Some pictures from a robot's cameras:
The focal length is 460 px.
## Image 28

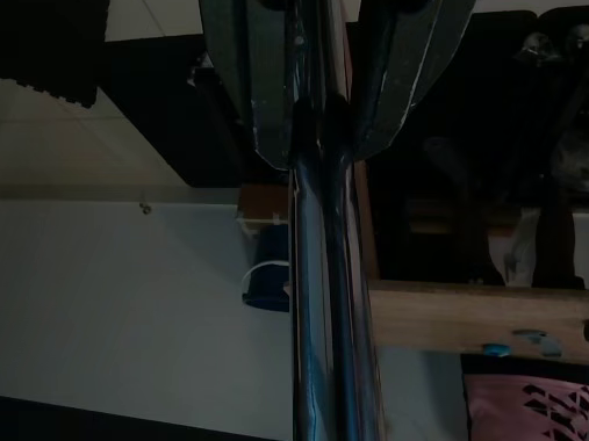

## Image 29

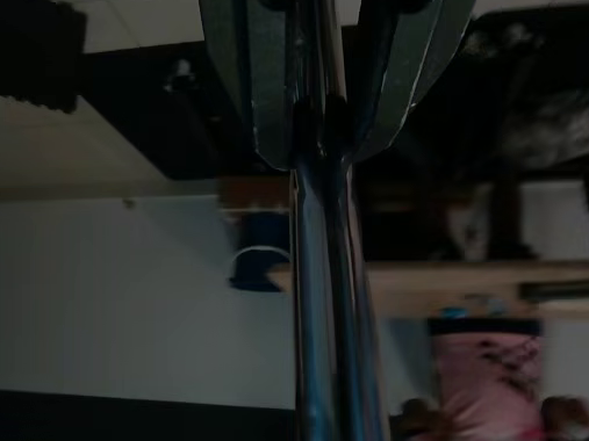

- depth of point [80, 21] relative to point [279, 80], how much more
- 38.1 in
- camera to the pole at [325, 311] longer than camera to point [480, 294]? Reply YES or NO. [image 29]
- NO
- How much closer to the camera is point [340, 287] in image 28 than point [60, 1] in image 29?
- 35.9 in
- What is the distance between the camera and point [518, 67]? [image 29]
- 42.2 in
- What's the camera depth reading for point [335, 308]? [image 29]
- 3.4 in
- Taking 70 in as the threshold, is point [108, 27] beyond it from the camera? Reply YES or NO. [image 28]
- NO
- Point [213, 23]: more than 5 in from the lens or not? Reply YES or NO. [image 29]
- NO
